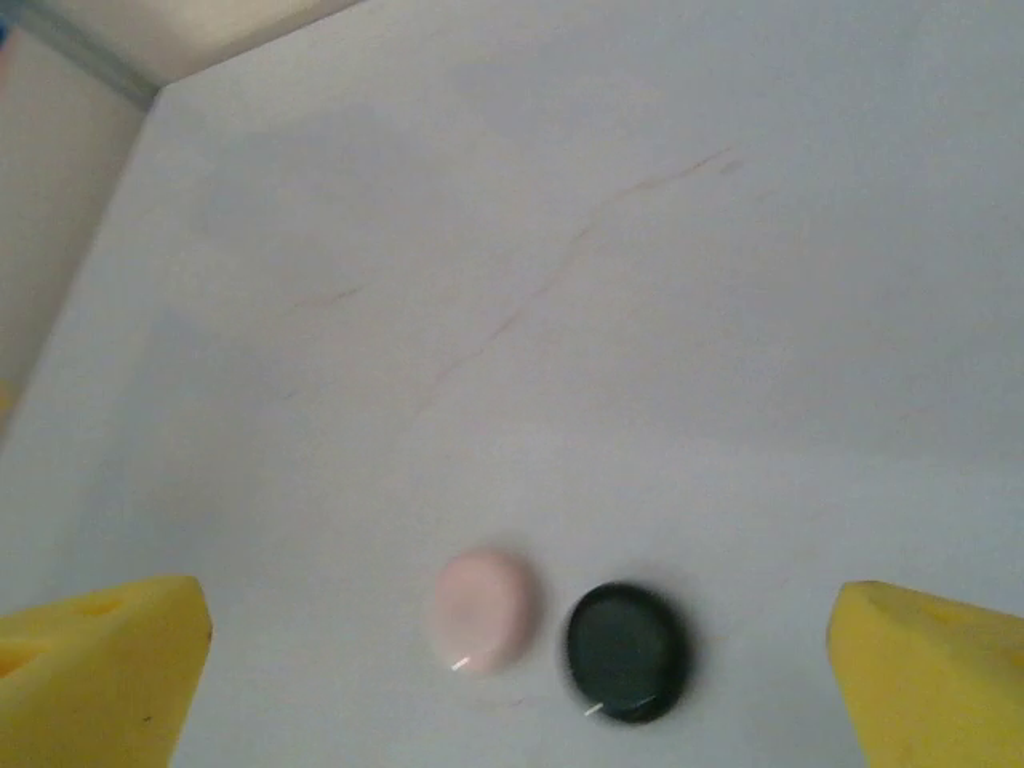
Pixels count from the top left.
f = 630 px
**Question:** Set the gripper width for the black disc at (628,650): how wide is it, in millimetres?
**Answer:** roughly 46 mm

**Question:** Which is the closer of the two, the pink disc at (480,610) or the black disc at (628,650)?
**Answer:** the black disc

